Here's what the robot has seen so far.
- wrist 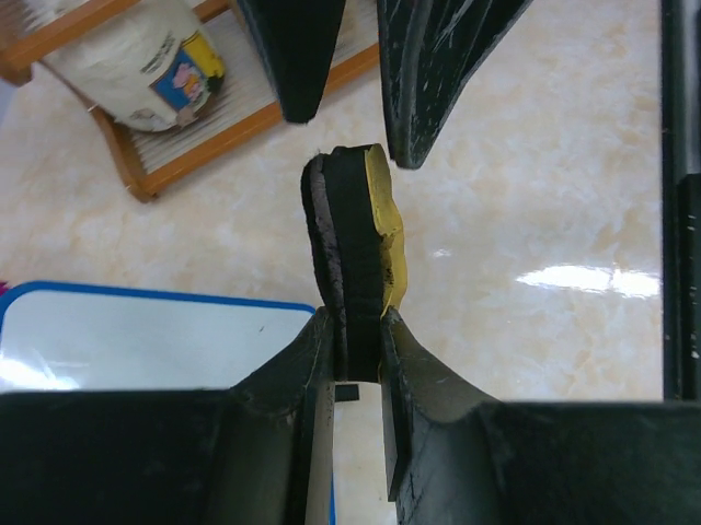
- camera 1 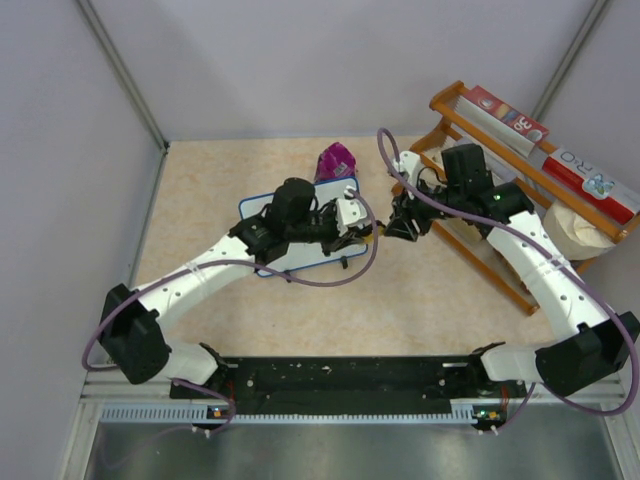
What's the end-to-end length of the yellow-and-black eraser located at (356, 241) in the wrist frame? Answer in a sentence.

I'd say 6.4 centimeters.

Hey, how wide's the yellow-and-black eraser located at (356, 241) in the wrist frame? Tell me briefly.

Around 2.7 centimeters, I'd say.

